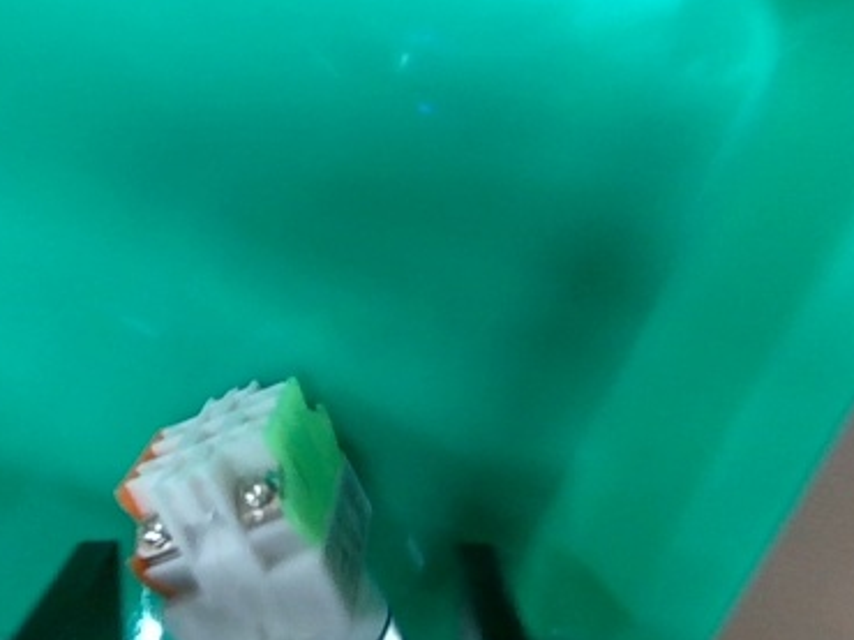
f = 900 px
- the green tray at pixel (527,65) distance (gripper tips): 10 cm
